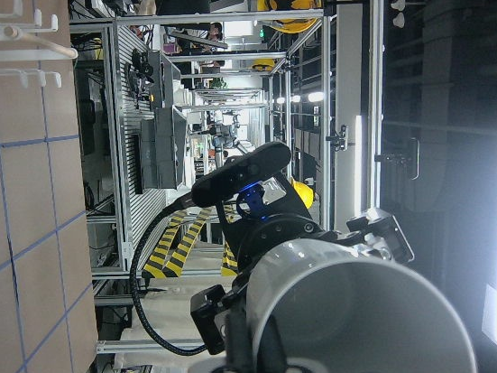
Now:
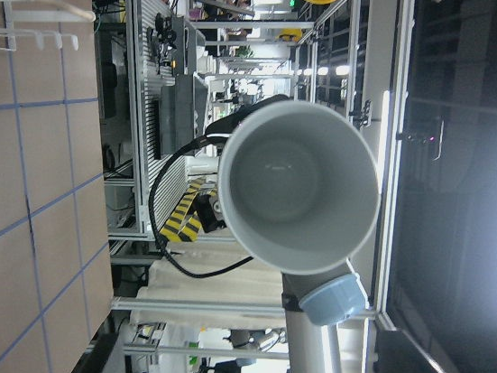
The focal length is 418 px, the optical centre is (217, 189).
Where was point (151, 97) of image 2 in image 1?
[131, 131]
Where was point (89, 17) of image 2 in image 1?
[72, 54]
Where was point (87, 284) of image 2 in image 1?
[73, 326]
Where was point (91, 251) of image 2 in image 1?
[75, 293]
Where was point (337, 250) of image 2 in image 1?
moved
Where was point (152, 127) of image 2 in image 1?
[133, 161]
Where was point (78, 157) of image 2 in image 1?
[60, 195]
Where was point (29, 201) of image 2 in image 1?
[11, 244]
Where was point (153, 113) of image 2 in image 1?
[133, 147]
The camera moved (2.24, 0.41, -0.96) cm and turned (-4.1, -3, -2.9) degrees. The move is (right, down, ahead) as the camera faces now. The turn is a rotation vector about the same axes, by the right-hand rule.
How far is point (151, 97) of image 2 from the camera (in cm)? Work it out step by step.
Same point in image 1: (131, 131)
Lens distortion: small
Without the rotation = (131, 131) rotated by (4.1, 3, 2.9) degrees = (156, 97)
Parallax in x = 156 − 151 = 5 px, too small to triangulate
Depth ≈ 200.6 cm
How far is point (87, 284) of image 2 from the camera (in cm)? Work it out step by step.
Same point in image 1: (73, 326)
Lens distortion: small
Without the rotation = (73, 326) rotated by (4.1, 3, 2.9) degrees = (94, 285)
Parallax in x = 94 − 87 = 7 px, too small to triangulate
Depth ≈ 125.2 cm
